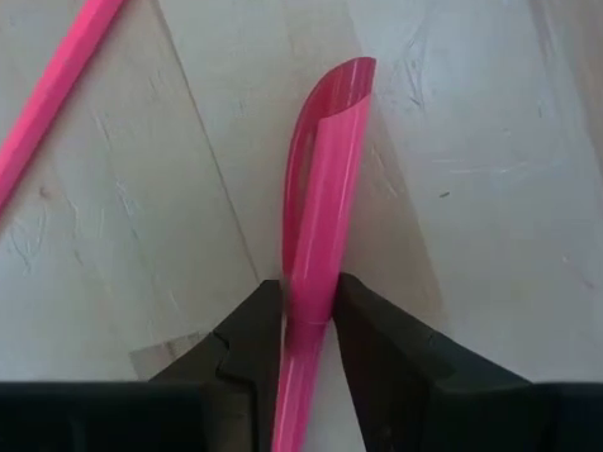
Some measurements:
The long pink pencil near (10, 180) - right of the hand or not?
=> No.
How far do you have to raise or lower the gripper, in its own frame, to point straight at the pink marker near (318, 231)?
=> Up by 2.2 centimetres.
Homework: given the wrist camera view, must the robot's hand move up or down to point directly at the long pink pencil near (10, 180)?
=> Up.
